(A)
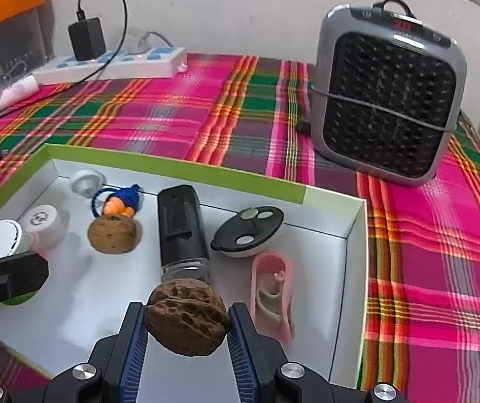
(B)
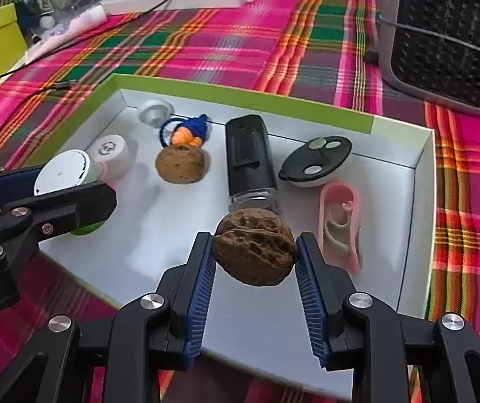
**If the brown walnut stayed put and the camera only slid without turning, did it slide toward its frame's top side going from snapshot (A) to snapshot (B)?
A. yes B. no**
B

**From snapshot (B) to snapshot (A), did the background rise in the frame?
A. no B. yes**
A

